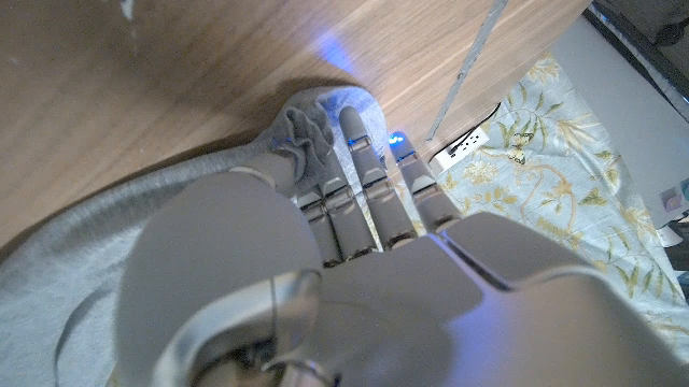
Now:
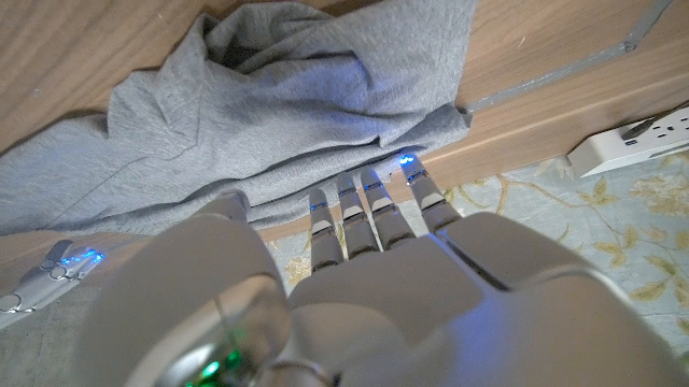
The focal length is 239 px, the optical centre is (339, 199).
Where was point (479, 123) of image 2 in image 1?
hidden
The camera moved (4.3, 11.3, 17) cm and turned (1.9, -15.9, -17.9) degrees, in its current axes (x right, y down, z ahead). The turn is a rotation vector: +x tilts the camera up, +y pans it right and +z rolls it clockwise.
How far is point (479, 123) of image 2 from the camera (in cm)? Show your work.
Same point in image 1: hidden, so can't triangulate
Depth by eye ≈ 28.8 cm
